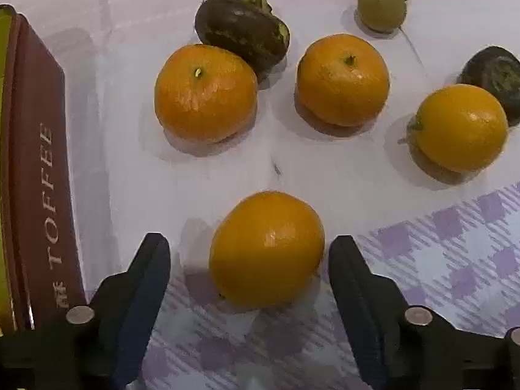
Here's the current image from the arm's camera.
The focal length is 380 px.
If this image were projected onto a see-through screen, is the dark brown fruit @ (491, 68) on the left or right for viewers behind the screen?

left

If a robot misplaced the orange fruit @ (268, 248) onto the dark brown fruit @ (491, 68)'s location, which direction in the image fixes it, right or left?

left

